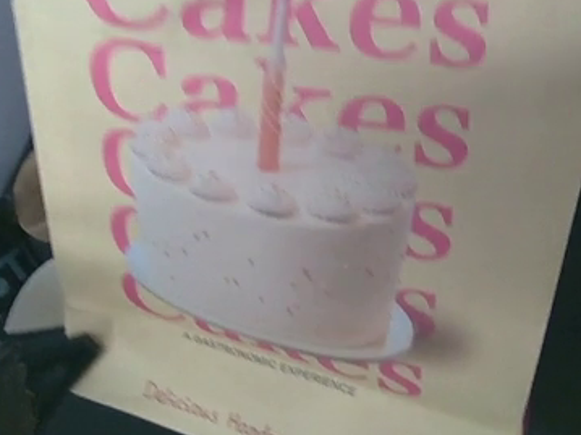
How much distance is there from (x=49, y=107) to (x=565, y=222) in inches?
7.56

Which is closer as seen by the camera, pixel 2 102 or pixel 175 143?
pixel 175 143

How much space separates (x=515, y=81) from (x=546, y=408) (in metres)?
0.222

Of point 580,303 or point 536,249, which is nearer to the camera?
point 536,249

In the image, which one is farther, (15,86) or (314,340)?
(15,86)

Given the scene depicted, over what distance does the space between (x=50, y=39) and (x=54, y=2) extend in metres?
0.014

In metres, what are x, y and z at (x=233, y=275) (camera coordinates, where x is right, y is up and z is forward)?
(-0.022, -0.022, 0.250)

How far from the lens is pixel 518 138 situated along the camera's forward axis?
0.657 feet

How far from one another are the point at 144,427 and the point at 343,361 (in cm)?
30.2

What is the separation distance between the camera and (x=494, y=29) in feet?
0.615

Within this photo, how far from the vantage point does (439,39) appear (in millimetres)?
191

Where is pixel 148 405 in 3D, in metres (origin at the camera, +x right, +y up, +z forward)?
(-0.068, -0.089, 0.313)

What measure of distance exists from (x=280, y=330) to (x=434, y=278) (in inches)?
2.71

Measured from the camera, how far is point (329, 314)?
0.805 ft

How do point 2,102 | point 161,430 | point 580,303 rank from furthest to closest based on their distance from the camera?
point 2,102, point 161,430, point 580,303

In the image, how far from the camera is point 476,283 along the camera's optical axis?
223 mm

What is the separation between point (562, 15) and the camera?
181 millimetres

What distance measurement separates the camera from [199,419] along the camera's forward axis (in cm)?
30.5

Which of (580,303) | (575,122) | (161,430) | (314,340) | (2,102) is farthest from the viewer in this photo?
(2,102)

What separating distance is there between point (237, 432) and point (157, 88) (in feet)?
0.537

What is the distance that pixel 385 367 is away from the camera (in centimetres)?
25.2

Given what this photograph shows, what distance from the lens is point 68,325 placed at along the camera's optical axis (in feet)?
1.012

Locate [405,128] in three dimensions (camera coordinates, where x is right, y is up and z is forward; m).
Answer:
(0.038, 0.029, 0.205)
